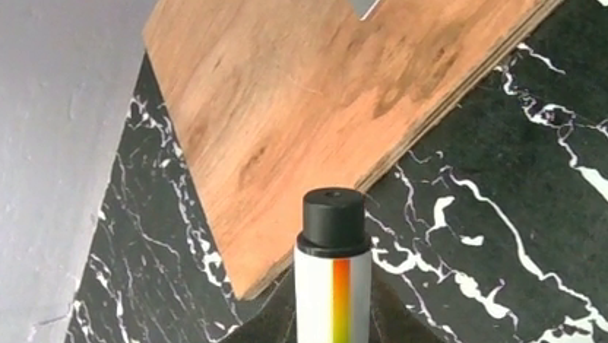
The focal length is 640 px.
Input: I need to know which is nearer the camera, pixel column 329, row 95 or pixel column 214, row 98.
Output: pixel column 329, row 95
Input: distance from camera to pixel column 483, row 339? I need it in mm. Just the number.
Output: 258
Input: is pixel column 65, row 172 behind pixel column 170, row 228 depth-wise
Answer yes or no.
Output: yes
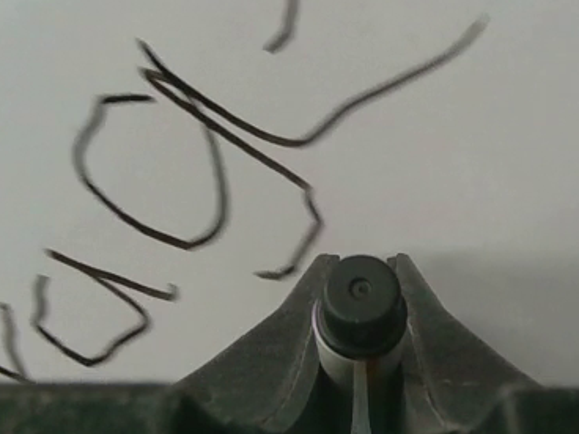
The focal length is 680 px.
Input: I need to know which is nearer the camera, pixel column 416, row 386 or pixel column 117, row 282.
Output: pixel column 416, row 386
Input: distance from camera to pixel column 128, row 301? I need it in mm. Just the number.
Output: 165
Input: is pixel column 230, row 368 behind pixel column 534, row 41 depth-wise
Answer yes or no.
Output: no
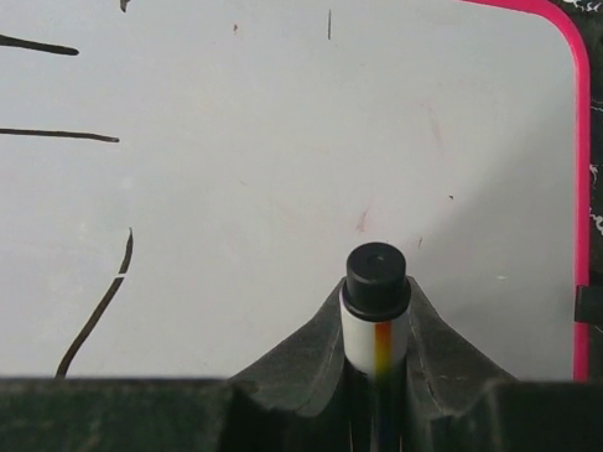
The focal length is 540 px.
Input: I need to know which is nearer the camera, pixel column 92, row 107 or pixel column 313, row 331.
Output: pixel column 313, row 331
Input: distance from camera to pixel column 407, row 323? I need it in mm. Just the number.
Output: 99
Input: is pixel column 217, row 9 behind pixel column 415, row 296 depth-wise
Answer yes or no.
Output: yes
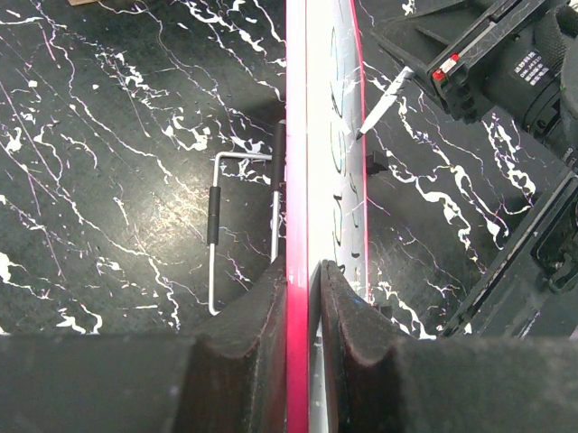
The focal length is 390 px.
Input: I need to know which is nearer the camera, pixel column 97, row 394 or pixel column 186, row 173.
Output: pixel column 97, row 394
Input: distance from camera to pixel column 269, row 227? I need it in mm. Just the number.
Output: 379
Input: is pixel column 56, row 327 behind pixel column 568, row 34 depth-wise
Answer yes or no.
Output: yes
